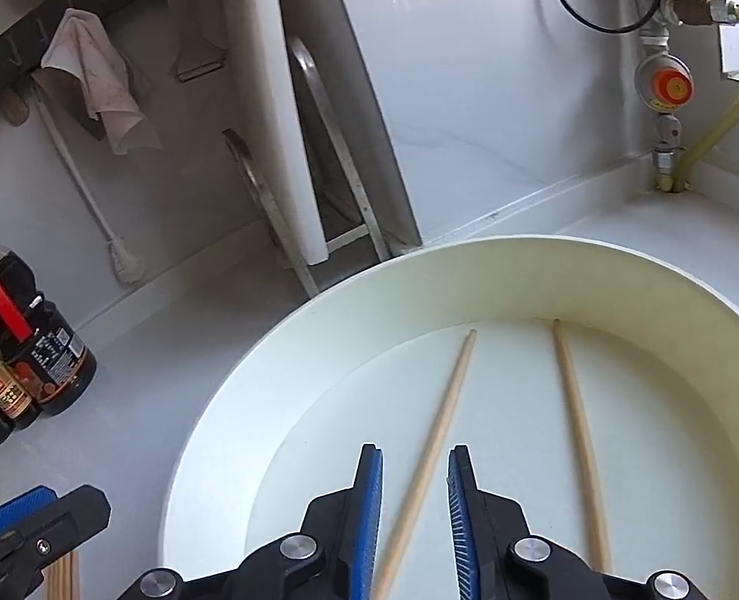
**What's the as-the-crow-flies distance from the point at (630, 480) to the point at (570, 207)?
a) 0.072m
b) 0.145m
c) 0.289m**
c

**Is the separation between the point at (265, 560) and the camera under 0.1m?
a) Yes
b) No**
a

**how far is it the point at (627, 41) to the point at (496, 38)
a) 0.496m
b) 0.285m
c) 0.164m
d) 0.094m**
c

